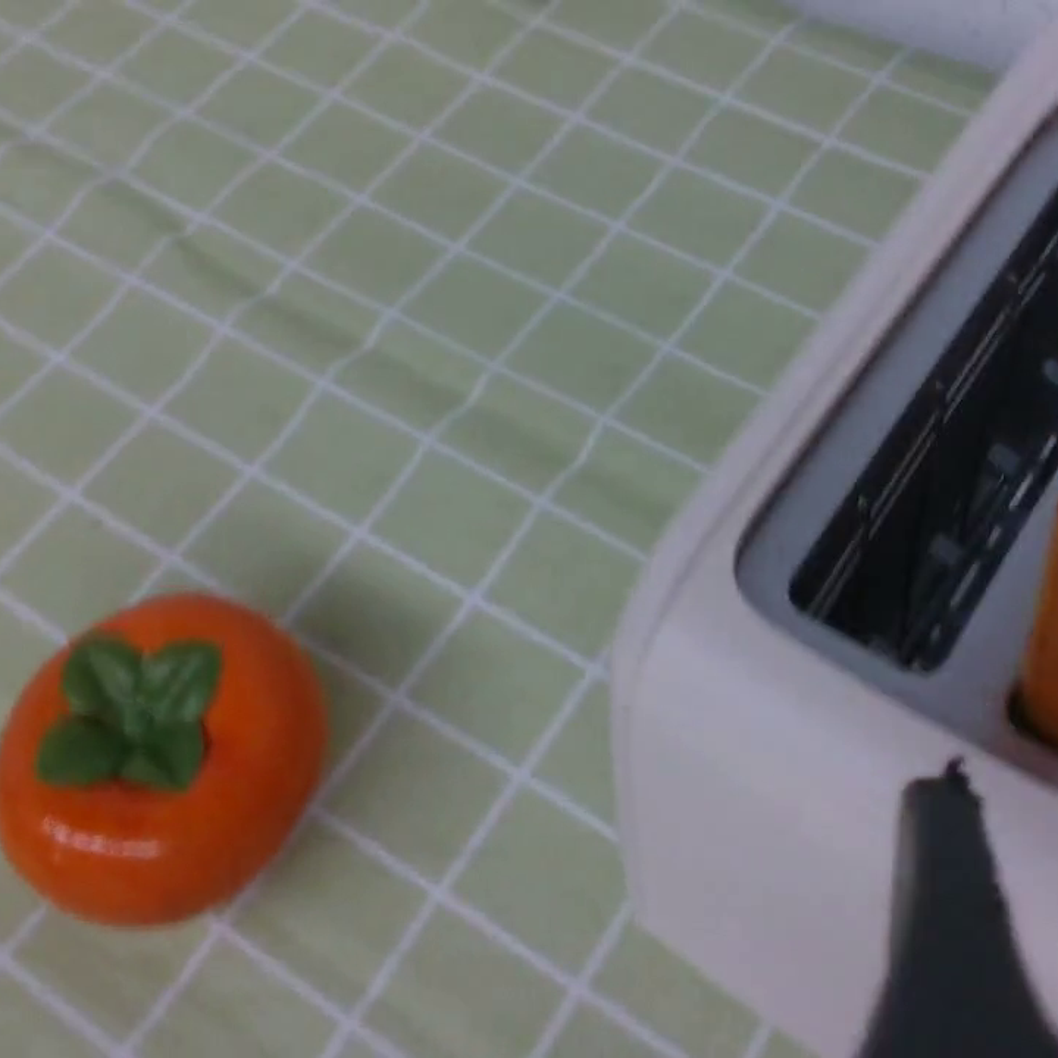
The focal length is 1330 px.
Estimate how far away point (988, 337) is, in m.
0.29
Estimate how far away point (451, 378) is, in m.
0.50
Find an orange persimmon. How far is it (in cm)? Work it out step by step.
Pixel: (159, 754)
Opposite edges: (54, 656), (264, 865)
Apparent size = √((264 - 54)² + (865 - 656)²) = 296 px
True size ≈ 8.3 cm
Distance from the camera = focal length · true size / apparent size = 1330 · 8.3 / 296 = 37.3 cm
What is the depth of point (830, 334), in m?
0.28
